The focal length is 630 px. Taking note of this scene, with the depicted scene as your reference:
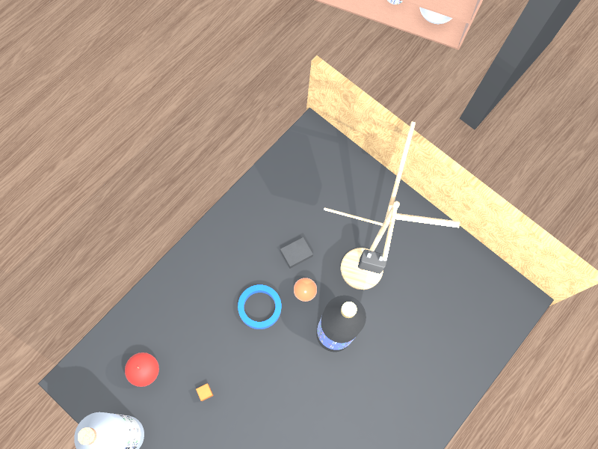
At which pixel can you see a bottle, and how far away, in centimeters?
(340,323), 125.3 centimeters

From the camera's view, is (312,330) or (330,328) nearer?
(330,328)

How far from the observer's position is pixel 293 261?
5.065 ft

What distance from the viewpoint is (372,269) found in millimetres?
1143

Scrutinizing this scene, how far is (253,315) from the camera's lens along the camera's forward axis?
1.520 m

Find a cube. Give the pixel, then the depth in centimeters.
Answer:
(204, 392), 143.1 centimeters

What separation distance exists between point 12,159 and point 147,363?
1.582m

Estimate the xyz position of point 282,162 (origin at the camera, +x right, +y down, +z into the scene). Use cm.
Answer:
(-4.4, -16.2, 165.1)

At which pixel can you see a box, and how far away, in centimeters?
(296, 252), 155.2 centimeters

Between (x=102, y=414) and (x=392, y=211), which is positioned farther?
(x=102, y=414)

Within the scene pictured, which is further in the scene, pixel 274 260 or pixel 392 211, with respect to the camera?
pixel 274 260

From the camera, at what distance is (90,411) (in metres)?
1.436

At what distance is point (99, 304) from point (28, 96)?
98.0cm

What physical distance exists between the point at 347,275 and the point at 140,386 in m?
0.552

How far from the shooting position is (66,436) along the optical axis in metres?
2.279

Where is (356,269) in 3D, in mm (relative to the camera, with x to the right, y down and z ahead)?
(141, 110, 1553)

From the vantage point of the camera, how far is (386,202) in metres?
1.627

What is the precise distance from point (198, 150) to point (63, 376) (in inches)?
54.18

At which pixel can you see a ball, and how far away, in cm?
(305, 289), 148.8 cm

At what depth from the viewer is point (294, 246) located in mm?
1556

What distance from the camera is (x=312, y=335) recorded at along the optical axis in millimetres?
1511
